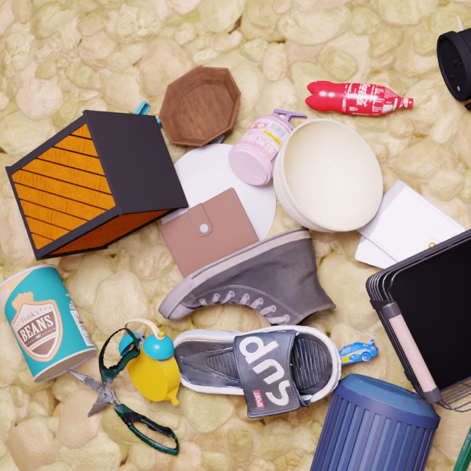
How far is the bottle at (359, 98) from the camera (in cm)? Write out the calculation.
Edges: (306, 97), (413, 105)
Real span parallel to the image plane ~ 14.4 cm
Span in the image = sqrt((413 - 306)**2 + (105 - 97)**2) = 107 px
Focal length ~ 640 px
Depth = focal length * real span / span in the image = 640 * 14.4 / 107 = 86.1 cm
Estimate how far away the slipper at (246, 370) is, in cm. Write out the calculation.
Edges: (179, 375), (341, 367)
Real span parallel to the image plane ~ 20.7 cm
Span in the image = sqrt((341 - 179)**2 + (375 - 367)**2) = 162 px
Depth = focal length * real span / span in the image = 640 * 20.7 / 162 = 81.8 cm
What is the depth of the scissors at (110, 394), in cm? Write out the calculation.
Edges: (122, 327), (168, 454)
Real span parallel to the image plane ~ 18.9 cm
Span in the image = sqrt((168 - 122)**2 + (454 - 327)**2) = 135 px
Depth = focal length * real span / span in the image = 640 * 18.9 / 135 = 89.6 cm
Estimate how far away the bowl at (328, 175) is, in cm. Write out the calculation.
Edges: (328, 119), (328, 232)
Real span parallel to the image plane ~ 14.9 cm
Span in the image = 232 - 119 = 113 px
Depth = focal length * real span / span in the image = 640 * 14.9 / 113 = 84.4 cm
